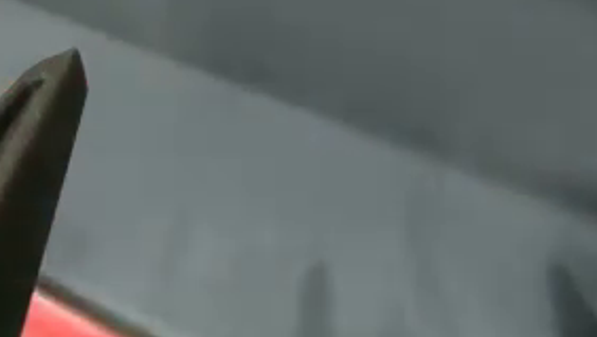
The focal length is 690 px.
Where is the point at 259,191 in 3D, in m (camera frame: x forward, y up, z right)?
(0.338, -0.011, -0.019)

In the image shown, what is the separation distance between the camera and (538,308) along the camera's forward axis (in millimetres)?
302

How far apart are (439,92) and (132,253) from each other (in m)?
0.176

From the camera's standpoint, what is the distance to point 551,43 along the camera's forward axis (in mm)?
381

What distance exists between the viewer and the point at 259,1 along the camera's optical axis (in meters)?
0.409

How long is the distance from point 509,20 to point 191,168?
0.200 m

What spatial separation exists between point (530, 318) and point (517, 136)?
9.5cm

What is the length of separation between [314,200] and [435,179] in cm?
6.0

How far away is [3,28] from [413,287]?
0.280 metres

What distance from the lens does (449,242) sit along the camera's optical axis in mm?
321

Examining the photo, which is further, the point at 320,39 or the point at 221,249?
the point at 320,39

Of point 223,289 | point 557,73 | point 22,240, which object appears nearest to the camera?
point 22,240

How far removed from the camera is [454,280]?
0.311 metres

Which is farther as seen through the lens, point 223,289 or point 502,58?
point 502,58

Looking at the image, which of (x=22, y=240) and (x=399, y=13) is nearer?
(x=22, y=240)

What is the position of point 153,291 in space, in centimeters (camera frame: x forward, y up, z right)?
(31.4, -5.4, -6.4)

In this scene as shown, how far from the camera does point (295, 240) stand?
0.325 m

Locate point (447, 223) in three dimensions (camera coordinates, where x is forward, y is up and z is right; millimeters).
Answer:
(325, -25, 70)

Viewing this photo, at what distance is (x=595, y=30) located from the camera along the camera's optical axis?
1.262ft

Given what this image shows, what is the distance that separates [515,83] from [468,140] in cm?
4.8

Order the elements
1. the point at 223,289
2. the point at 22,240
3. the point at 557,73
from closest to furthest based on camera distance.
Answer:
the point at 22,240
the point at 223,289
the point at 557,73

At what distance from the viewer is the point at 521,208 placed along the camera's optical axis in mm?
328

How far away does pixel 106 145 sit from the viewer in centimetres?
35.8
